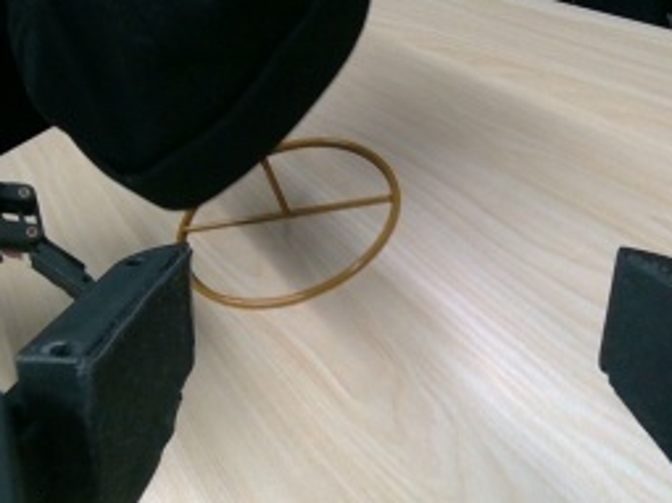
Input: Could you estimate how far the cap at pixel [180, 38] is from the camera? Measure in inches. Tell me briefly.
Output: Roughly 8.1 in from the viewpoint.
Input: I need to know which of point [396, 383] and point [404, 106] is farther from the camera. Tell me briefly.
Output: Point [404, 106] is the more distant one.
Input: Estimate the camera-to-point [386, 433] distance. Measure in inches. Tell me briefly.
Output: Looks like 10.9 in.
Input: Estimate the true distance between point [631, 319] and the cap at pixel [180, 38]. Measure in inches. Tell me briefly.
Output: Around 7.0 in.
